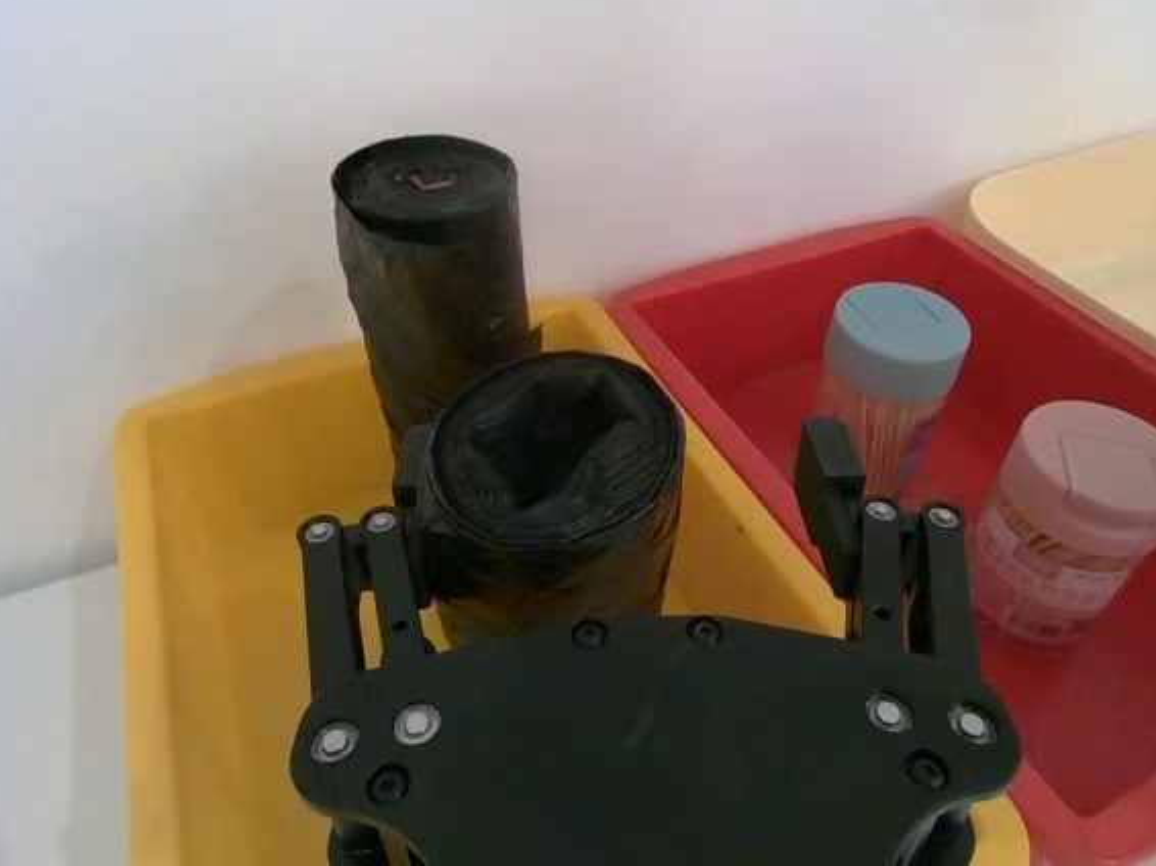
Looking through the camera, the pink bottle at (1091,489) is about 24.3 cm away.
Tip to tip, the pink bottle at (1091,489) measures about 8.5 cm.
